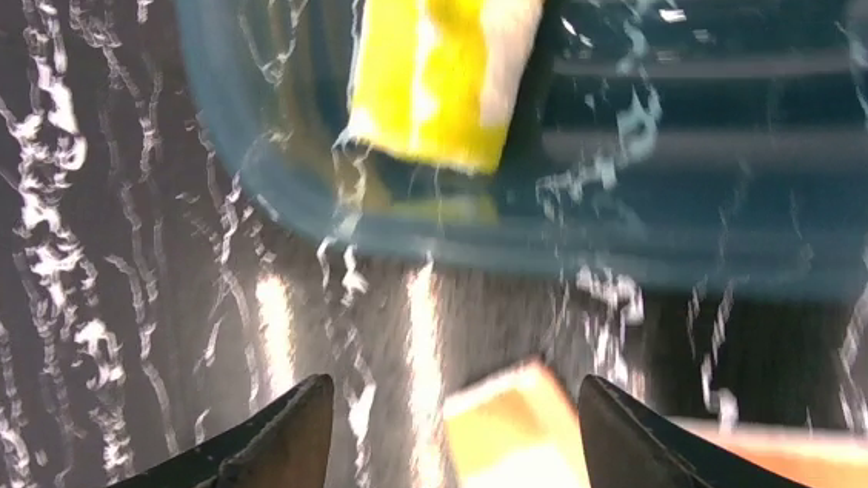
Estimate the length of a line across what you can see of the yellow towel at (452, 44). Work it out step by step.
Actual size ≈ 6.2 cm
Edges: (361, 30), (527, 56)
Apparent size = √((527 − 361)² + (56 − 30)²) = 168 px
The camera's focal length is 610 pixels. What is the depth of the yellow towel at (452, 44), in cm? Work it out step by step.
Distance = focal length × actual size ÷ apparent size = 610 × 6.2 ÷ 168 = 22.5 cm
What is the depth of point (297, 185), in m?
0.30
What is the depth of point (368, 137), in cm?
22.3
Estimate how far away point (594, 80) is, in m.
0.25
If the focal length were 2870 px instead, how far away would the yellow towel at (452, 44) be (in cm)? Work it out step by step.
Distance = focal length × actual size ÷ apparent size = 2870 × 6.2 ÷ 168 = 105.9 cm
